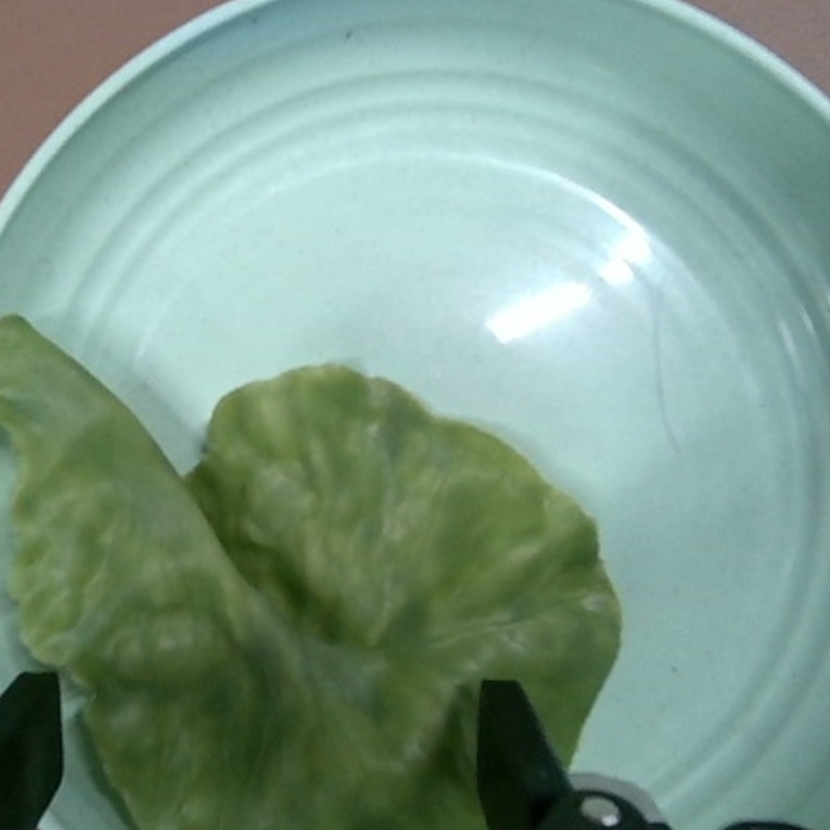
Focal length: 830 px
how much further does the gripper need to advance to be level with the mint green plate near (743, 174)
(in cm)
2.7
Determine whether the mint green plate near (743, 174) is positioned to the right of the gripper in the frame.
Yes
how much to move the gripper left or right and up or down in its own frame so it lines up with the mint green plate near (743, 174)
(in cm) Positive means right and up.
[10.3, 11.3]
